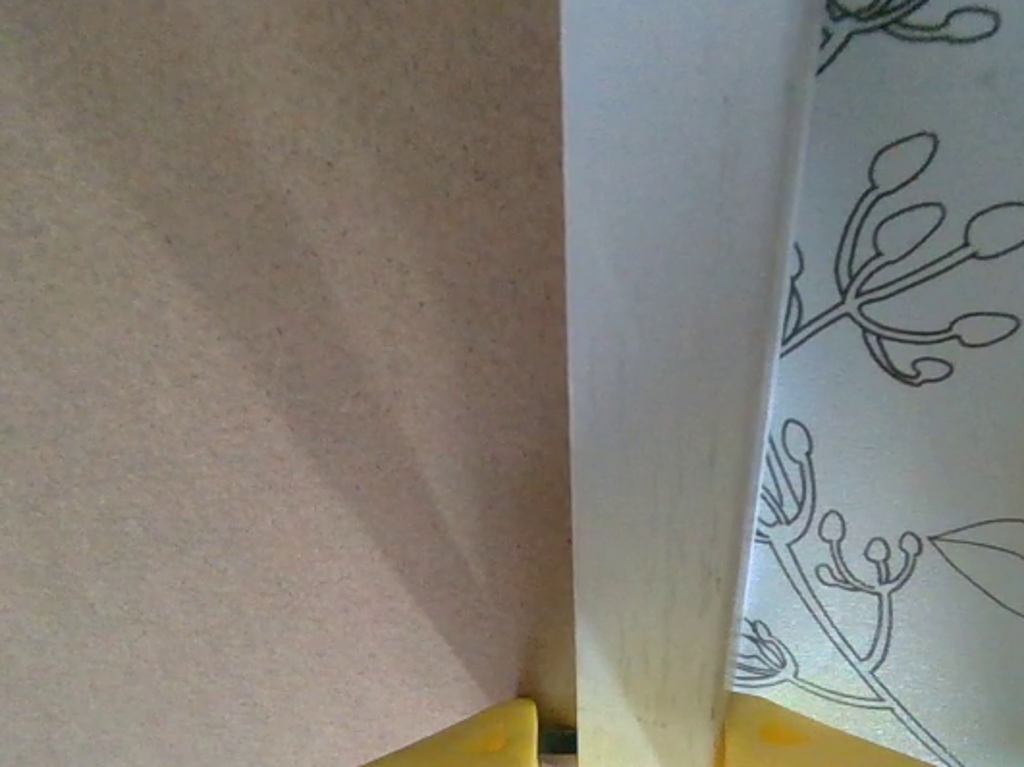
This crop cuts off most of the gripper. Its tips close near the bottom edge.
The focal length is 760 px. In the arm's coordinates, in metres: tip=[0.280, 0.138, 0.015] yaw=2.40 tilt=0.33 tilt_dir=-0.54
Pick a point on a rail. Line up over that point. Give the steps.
Rail: at (672, 336)
Spot straight below the gripper: (628, 737)
Offset right in the image ≈ 0.004 m
Offset up in the image ≈ 0.051 m
Image right, in the arm's axes = (cos(yaw), sin(yaw)) = (cos(2.40), sin(2.40)) = (-0.737, 0.675)
Image up, in the arm's axes = (-sin(yaw), cos(yaw)) = (-0.675, -0.737)
Move = offset right × image right + offset up × image up = 0.004 × (-0.737, 0.675) + 0.051 × (-0.675, -0.737) = (-0.037, -0.035) m
Target = tip + move = (0.280, 0.138) + (-0.037, -0.035) = (0.243, 0.103) m
Length of the move = √((-0.037)² + (-0.035)²) = 0.051 m
Lined up before the move (within 0.02 m)? 0.051 ≥ 0.02, so no
